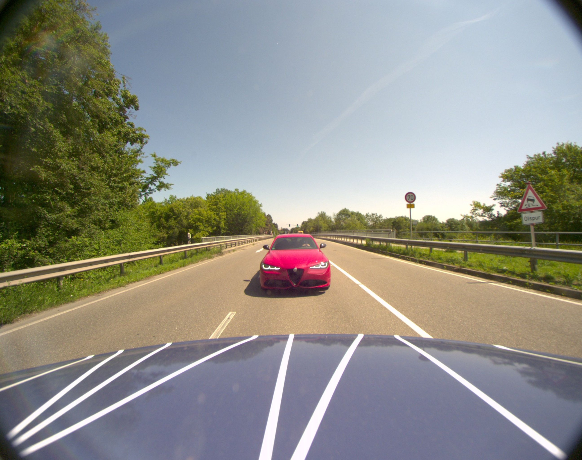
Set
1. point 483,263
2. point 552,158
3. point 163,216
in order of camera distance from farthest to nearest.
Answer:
1. point 163,216
2. point 552,158
3. point 483,263

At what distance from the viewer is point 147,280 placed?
722 centimetres

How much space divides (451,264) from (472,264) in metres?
0.79

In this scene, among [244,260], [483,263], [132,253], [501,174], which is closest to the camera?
[483,263]

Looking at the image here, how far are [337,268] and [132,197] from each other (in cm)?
1111

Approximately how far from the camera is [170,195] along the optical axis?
7279 cm

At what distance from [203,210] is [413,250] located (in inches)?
1798

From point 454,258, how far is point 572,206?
11404 mm

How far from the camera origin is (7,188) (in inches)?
255

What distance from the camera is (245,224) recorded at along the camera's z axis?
62086mm

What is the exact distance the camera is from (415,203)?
10664 millimetres

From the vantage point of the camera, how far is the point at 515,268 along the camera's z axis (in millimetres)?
6452

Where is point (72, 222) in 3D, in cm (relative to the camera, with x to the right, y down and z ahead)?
(-816, -37, 760)

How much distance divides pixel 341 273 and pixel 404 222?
2873 inches

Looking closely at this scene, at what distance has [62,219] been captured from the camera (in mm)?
7129

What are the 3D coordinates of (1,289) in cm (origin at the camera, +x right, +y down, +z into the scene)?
(-553, 109, 388)

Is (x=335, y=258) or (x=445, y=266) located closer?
(x=445, y=266)

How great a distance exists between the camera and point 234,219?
2507 inches

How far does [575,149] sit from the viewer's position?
18413 millimetres

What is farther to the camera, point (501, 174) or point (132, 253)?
point (501, 174)

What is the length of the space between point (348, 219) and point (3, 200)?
60.5 meters

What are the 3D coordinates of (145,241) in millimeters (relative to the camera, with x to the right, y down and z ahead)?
(-7586, 488, 10553)

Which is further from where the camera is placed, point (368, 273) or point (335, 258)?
point (335, 258)
